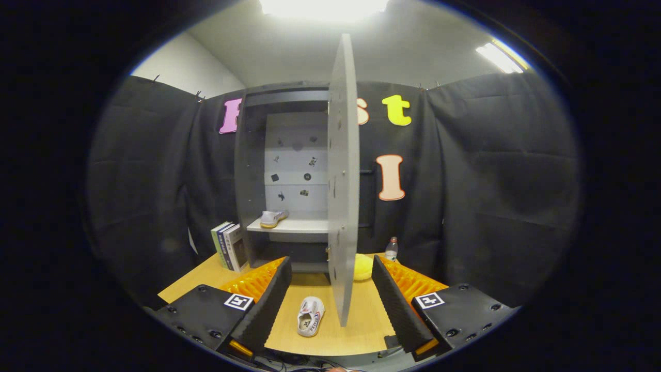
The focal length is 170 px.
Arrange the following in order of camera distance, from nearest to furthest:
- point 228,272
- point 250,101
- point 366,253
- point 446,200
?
1. point 250,101
2. point 228,272
3. point 446,200
4. point 366,253

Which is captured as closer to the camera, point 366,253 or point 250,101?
point 250,101

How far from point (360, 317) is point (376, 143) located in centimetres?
102.9

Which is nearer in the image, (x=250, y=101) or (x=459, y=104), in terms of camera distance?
(x=250, y=101)

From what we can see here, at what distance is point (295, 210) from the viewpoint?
88.9 cm

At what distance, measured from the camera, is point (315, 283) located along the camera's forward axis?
2.158ft

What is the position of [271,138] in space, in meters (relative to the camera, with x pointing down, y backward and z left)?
(-0.343, -0.839, 0.350)

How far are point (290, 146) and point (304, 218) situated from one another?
1.432 ft

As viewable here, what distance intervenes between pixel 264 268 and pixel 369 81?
1.320 metres

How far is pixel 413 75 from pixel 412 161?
1.845 meters

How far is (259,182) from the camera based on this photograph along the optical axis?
2.574 feet

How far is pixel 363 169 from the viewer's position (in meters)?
1.001

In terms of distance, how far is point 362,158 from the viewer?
3.272 feet

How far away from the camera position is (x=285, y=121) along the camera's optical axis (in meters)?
0.834

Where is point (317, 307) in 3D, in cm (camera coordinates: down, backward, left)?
(45.9, -46.1, 6.4)

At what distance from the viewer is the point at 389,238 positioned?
3.446ft

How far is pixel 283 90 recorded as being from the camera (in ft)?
1.714
